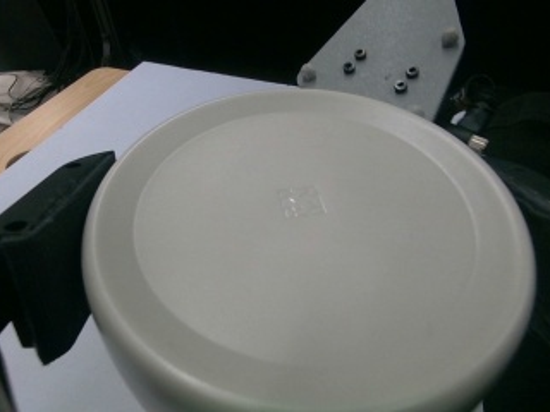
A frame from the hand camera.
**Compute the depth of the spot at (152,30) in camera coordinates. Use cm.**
Close to 131.4 cm.

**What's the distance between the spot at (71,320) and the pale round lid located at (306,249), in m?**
0.051 m or so.

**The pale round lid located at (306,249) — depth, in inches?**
The depth is 2.8 in.

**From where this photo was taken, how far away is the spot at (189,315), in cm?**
Around 6.2 cm.

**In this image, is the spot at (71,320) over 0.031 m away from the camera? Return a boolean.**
True

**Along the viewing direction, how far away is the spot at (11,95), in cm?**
Looks like 172.6 cm.

